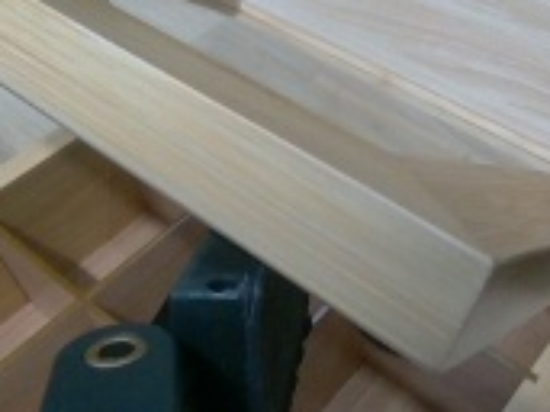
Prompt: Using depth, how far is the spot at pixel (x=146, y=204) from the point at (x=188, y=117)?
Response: Approximately 28.5 centimeters.

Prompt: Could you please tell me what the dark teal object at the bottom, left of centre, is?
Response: It appears to be part of the gripper, with a metal-ringed hole in its top.

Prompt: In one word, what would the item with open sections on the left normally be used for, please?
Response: Storage

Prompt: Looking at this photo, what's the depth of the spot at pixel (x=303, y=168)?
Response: Close to 7.5 centimeters.

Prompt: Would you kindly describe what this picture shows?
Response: A close-up shows the pale wooden edge of a box-like or tray-like object above dark teal gripper parts, with divided wooden compartments below.

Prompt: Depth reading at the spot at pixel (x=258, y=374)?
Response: 7.5 centimeters or so.

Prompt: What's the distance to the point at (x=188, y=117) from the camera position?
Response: 8.3 centimeters.

